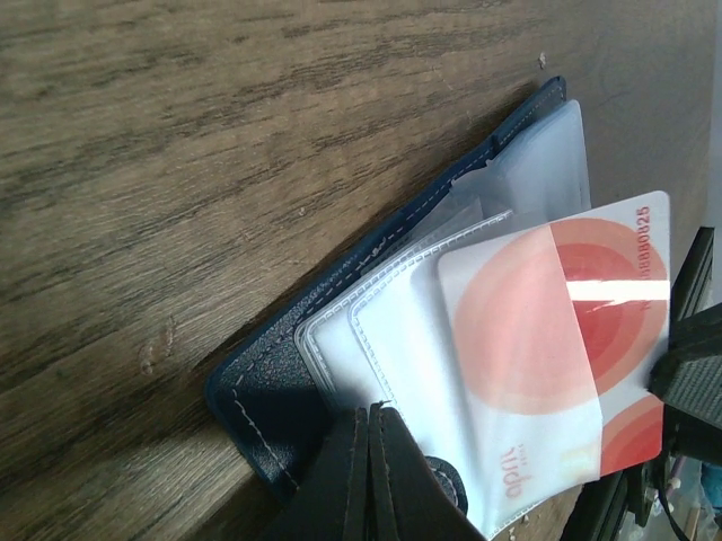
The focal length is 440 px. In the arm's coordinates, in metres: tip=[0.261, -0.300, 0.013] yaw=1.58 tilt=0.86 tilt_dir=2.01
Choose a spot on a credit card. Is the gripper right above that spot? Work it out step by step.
Credit card: at (564, 327)
Where the gripper would land: (344, 425)
Error right in the image ≈ 0.042 m
Error up in the image ≈ 0.020 m
Image right, in the arm's axes = (cos(yaw), sin(yaw)) = (cos(1.58), sin(1.58)) = (-0.009, 1.000)
Image up, in the arm's axes = (-sin(yaw), cos(yaw)) = (-1.000, -0.009)
Move = error right × image right + error up × image up = 0.042 × (-0.009, 1.000) + 0.020 × (-1.000, -0.009) = (-0.020, 0.042) m
Goal = tip + move = (0.261, -0.300) + (-0.020, 0.042) = (0.241, -0.258) m
Length of the move = √((-0.020)² + 0.042²) = 0.047 m
Lined up (within 0.02 m)? 0.047 ≥ 0.02, so no
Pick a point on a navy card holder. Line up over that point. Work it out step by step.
Navy card holder: at (265, 395)
Where the gripper would land: (344, 425)
Error right in the image ≈ -0.023 m
Error up in the image ≈ 0.014 m
Image right, in the arm's axes = (cos(yaw), sin(yaw)) = (cos(1.58), sin(1.58)) = (-0.009, 1.000)
Image up, in the arm's axes = (-sin(yaw), cos(yaw)) = (-1.000, -0.009)
Move = error right × image right + error up × image up = -0.023 × (-0.009, 1.000) + 0.014 × (-1.000, -0.009) = (-0.014, -0.023) m
Goal = tip + move = (0.261, -0.300) + (-0.014, -0.023) = (0.247, -0.323) m
Length of the move = √((-0.014)² + (-0.023)²) = 0.027 m
Lined up before moving (within 0.02 m)? 0.027 ≥ 0.02, so no
